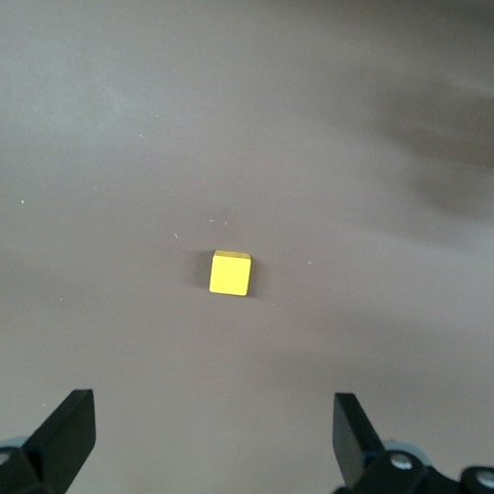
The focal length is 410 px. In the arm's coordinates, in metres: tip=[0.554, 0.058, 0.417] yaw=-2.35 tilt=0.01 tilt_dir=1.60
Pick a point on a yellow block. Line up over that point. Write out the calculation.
Yellow block: pixel (232, 265)
Where the gripper would land: (236, 264)
Offset right in the picture ≈ -0.006 m
Offset up in the picture ≈ -0.002 m
Picture right, in the arm's axes = (cos(yaw), sin(yaw)) = (cos(-2.35), sin(-2.35)) = (-0.703, -0.711)
Picture up, in the arm's axes = (-sin(yaw), cos(yaw)) = (0.711, -0.703)
Move = offset right × picture right + offset up × picture up = -0.006 × (-0.703, -0.711) + (-0.002) × (0.711, -0.703) = (0.003, 0.006) m
Target = tip + move = (0.554, 0.058) + (0.003, 0.006) = (0.557, 0.064) m
Length of the move = √(0.003² + 0.006²) = 0.007 m
Lined up already (within 0.02 m)? 0.007 < 0.02, so yes
